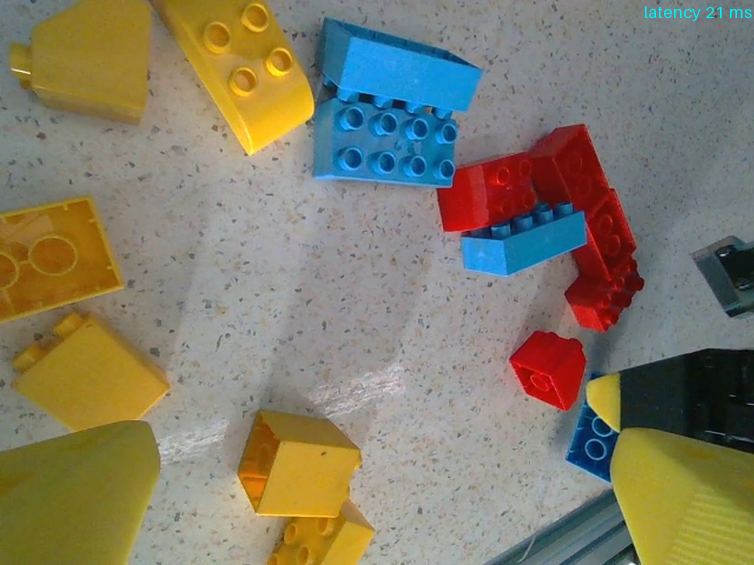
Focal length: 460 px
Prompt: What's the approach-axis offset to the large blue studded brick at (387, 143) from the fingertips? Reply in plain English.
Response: Approx. 13.7 cm.

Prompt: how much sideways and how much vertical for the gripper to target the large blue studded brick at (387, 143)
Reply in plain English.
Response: Correction is 0.1 cm to the right and 3.6 cm up.

